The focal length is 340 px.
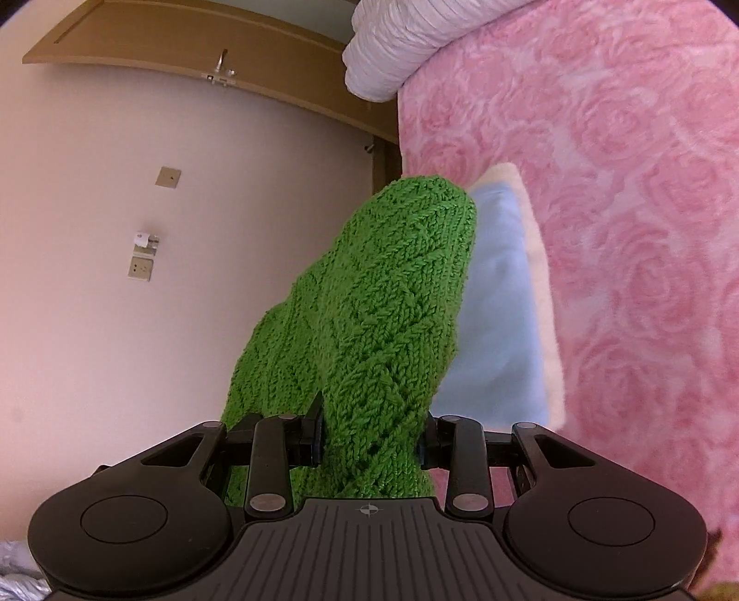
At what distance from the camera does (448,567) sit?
4.1 cm

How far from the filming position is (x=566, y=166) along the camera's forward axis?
0.33m

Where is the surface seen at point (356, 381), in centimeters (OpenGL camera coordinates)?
(-0.3, -1.9, -10.4)

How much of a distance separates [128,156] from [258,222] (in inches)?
25.37

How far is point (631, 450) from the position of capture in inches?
9.23

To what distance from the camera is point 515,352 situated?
0.30 m

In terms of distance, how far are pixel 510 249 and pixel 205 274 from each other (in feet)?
3.63

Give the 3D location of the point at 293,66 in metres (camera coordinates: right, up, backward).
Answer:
(-0.371, 1.268, -1.358)

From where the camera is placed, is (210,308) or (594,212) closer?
(594,212)

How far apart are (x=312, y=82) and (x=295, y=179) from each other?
0.55 m

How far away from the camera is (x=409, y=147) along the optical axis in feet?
1.99

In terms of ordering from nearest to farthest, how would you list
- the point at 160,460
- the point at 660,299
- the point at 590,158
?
1. the point at 160,460
2. the point at 660,299
3. the point at 590,158

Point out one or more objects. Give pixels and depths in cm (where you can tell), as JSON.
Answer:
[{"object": "cover", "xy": [638, 194], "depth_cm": 25.5}, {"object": "wooden door", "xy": [208, 60], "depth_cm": 108.6}, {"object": "green knit", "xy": [384, 296]}, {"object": "wall sockets", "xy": [141, 268], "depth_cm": 101.6}]

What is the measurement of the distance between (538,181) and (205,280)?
111.7cm

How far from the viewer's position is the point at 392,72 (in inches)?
23.45

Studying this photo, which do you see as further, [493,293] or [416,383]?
[493,293]

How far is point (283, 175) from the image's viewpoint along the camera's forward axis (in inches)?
54.80

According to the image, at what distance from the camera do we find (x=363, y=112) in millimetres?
1512
